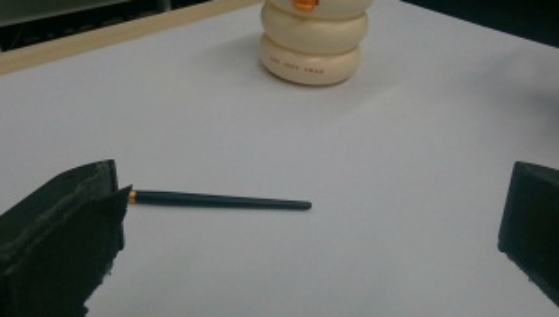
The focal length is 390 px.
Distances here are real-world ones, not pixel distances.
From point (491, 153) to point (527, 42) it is 0.294 meters.
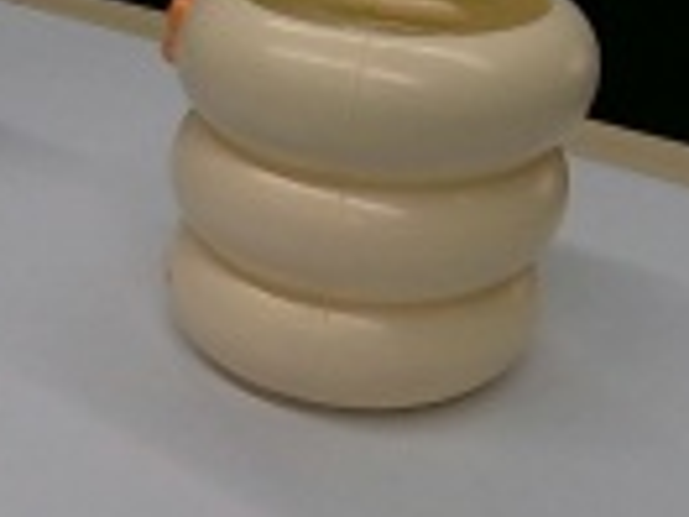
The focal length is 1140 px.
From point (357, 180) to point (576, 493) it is 0.091 meters.
